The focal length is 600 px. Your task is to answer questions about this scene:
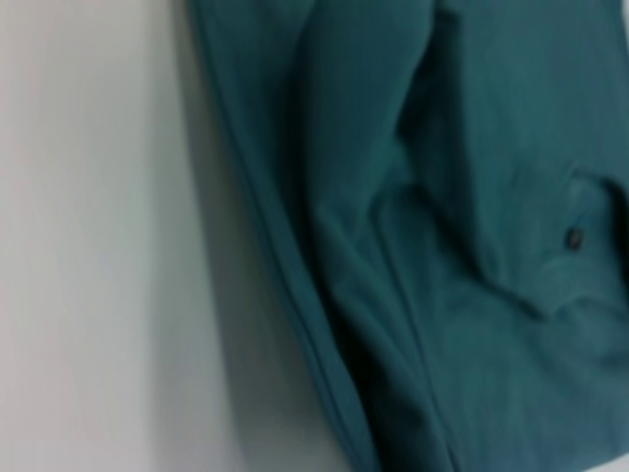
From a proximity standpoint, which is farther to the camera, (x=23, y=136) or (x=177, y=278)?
(x=177, y=278)

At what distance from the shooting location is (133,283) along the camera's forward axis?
19.0cm

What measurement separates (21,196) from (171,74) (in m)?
0.071

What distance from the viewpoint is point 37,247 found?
0.566 feet

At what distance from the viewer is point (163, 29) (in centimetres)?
21.6

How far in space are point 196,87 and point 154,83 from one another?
18mm

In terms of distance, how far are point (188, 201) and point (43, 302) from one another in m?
0.058

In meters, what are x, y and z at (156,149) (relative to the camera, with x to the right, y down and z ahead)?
(-0.051, -0.030, 0.203)

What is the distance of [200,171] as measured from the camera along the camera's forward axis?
216mm

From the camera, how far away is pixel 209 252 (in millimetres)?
212

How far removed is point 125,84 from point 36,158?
41mm

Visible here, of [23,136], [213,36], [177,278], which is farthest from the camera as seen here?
[213,36]

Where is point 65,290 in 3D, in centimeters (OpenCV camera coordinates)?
(-7.1, 1.5, 17.6)

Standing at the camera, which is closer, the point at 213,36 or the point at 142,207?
the point at 142,207

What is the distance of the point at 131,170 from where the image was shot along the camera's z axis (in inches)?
7.75

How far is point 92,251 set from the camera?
183 millimetres

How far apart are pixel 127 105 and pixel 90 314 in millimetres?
69

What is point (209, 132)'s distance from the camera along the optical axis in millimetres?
222

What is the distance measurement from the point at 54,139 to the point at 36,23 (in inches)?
1.43

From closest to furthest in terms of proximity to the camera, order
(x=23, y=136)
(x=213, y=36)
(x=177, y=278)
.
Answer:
(x=23, y=136), (x=177, y=278), (x=213, y=36)

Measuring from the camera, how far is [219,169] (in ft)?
0.729

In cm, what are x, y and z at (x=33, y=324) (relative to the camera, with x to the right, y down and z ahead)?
(-7.6, 2.3, 16.9)
